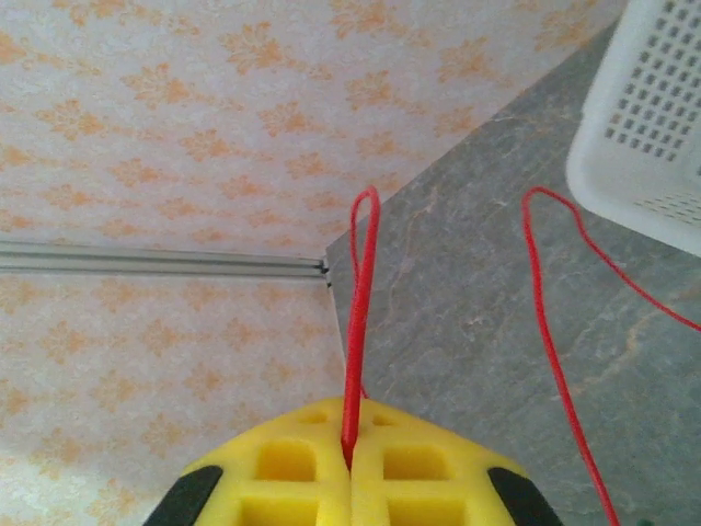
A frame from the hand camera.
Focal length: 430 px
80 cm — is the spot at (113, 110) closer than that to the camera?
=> yes
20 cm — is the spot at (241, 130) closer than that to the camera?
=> no
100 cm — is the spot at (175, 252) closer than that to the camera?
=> yes
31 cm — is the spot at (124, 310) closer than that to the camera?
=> no
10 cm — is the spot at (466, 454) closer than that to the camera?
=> yes
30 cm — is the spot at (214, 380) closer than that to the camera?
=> no
